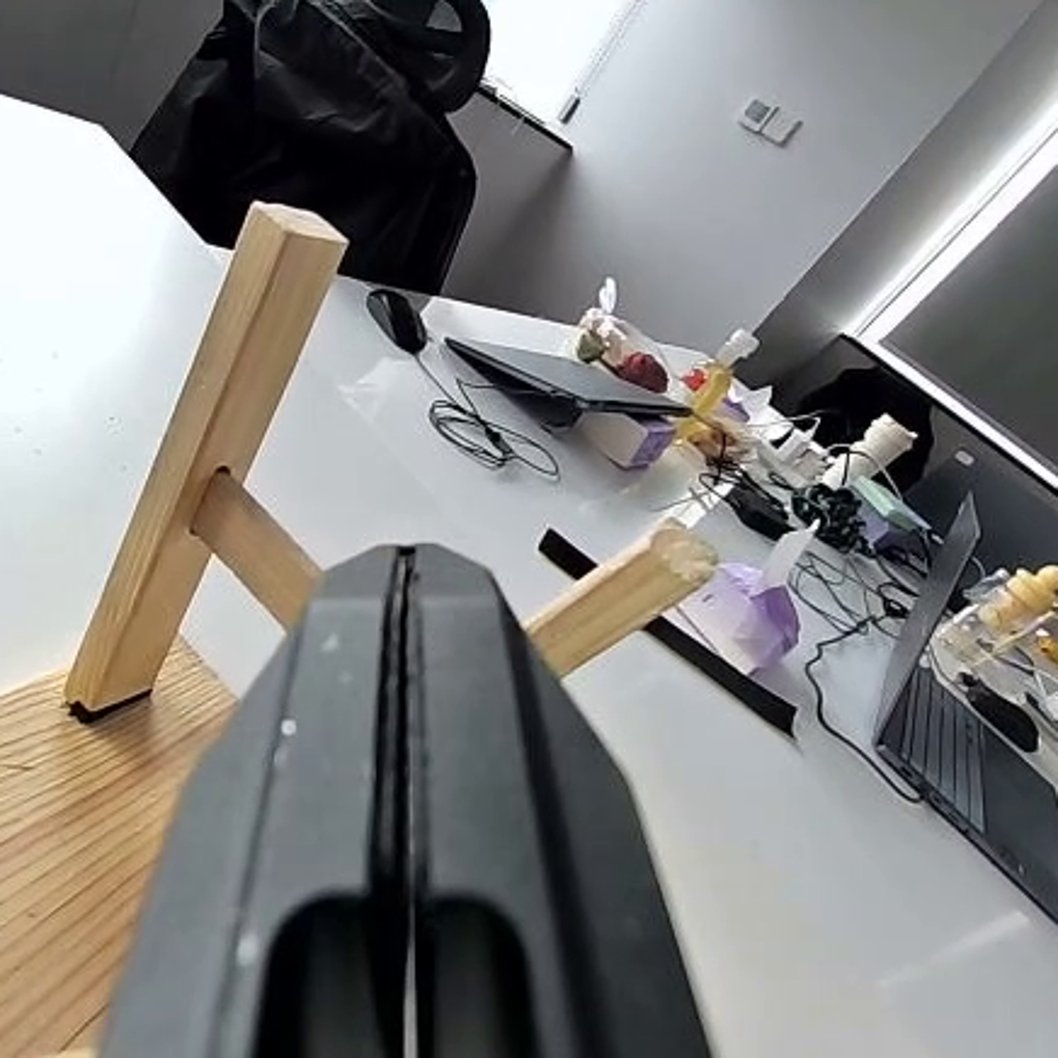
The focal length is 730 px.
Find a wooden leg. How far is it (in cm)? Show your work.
Position in the image: (656, 573)
Endpoints: (601, 564), (642, 625)
Size in pixels = sqrt((642 - 601)**2 + (625 - 564)**2) = 73 px
Real size ~ 2.1 cm
Depth = focal length * real size / size in pixels = 730 * 2.1 / 73 = 21.0 cm
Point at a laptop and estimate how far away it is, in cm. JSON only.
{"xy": [947, 753], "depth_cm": 81.4}
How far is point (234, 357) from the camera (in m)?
0.235
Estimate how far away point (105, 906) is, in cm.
26.7
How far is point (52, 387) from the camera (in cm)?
49.1
